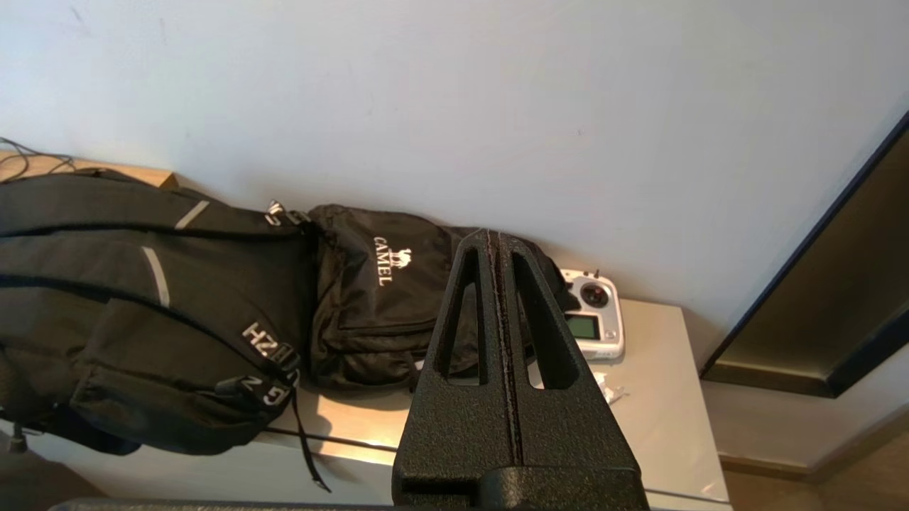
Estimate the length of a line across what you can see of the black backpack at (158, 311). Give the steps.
Actual size ≈ 30.9 cm
Endpoints: (158, 189), (158, 447)
Size in pixels = 447 - 189 = 258 px
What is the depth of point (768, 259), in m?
0.730
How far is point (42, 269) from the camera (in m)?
0.462
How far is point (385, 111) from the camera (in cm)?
63.2
